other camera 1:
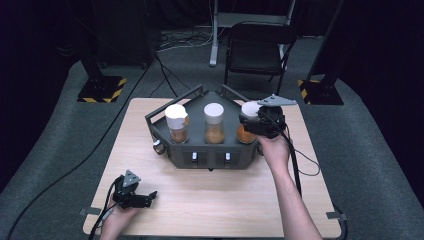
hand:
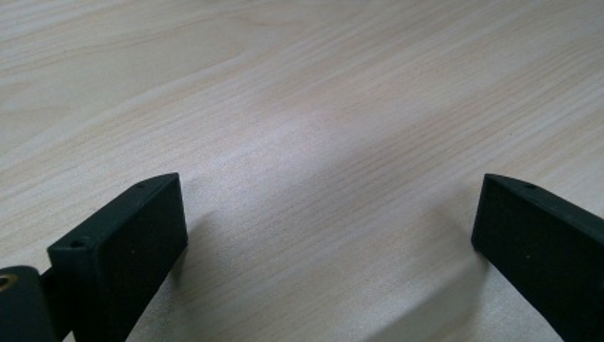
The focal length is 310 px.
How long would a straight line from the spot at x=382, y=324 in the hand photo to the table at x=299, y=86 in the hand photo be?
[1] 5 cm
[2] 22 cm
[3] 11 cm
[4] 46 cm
[3] 11 cm

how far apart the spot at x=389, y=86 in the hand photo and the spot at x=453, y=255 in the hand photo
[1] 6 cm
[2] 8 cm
[2] 8 cm

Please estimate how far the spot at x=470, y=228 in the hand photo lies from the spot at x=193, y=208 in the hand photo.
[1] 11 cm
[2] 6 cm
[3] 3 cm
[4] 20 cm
[1] 11 cm

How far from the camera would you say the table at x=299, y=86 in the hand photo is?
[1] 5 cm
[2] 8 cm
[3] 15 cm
[3] 15 cm

